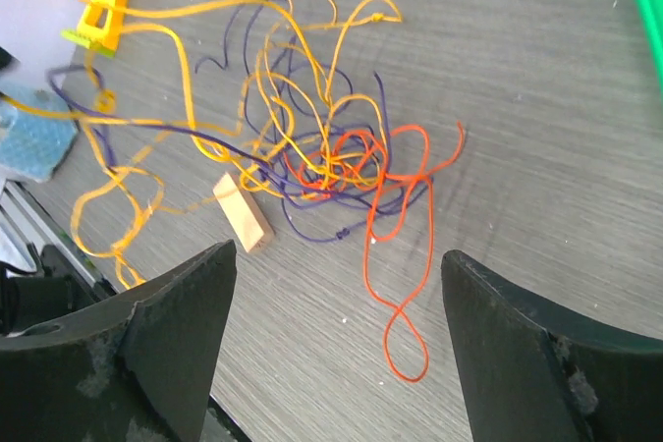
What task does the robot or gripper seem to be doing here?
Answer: Possibly untangling or picking up cords
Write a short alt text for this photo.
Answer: A gripper's two dark fingers reach over a messy tabletop scattered with bright cords and a few small items.
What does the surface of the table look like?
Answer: Grey with a streaky, wood-grain look
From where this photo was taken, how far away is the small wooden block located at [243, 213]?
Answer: 36 centimeters
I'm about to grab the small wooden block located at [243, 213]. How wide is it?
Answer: 3 centimeters
